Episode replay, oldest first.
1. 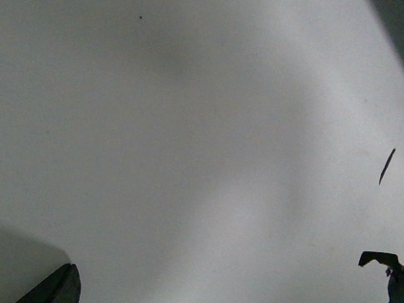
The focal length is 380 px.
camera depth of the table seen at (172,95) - 11.1 centimetres.
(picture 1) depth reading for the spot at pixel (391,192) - 20.0 centimetres.
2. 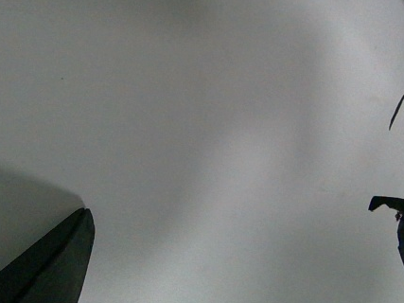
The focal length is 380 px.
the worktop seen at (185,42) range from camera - 10.8 centimetres.
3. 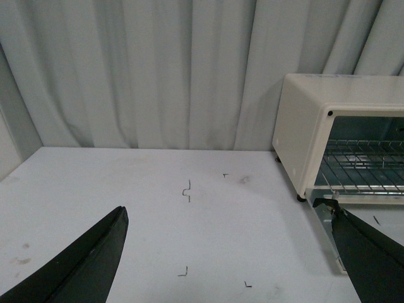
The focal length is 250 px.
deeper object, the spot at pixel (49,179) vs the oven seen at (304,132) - The spot at pixel (49,179).
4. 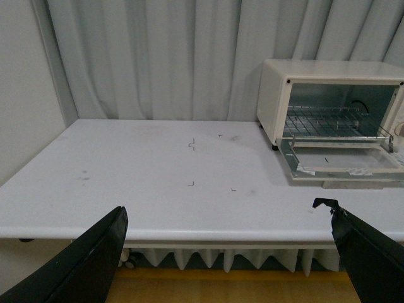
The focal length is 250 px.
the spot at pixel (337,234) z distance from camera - 10.4 centimetres.
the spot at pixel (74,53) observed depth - 66.0 centimetres.
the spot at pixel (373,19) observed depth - 63.2 centimetres.
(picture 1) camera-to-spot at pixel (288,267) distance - 15.2 centimetres.
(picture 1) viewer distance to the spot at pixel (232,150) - 12.7 centimetres.
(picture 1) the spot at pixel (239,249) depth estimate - 13.3 centimetres.
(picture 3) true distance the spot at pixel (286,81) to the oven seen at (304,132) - 14.0 centimetres.
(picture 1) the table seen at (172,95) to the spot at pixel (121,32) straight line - 2.2 centimetres.
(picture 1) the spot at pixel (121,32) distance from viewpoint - 10.0 centimetres.
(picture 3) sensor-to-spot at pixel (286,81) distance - 51.1 centimetres.
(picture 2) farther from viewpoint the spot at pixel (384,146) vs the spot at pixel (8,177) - The spot at pixel (384,146).
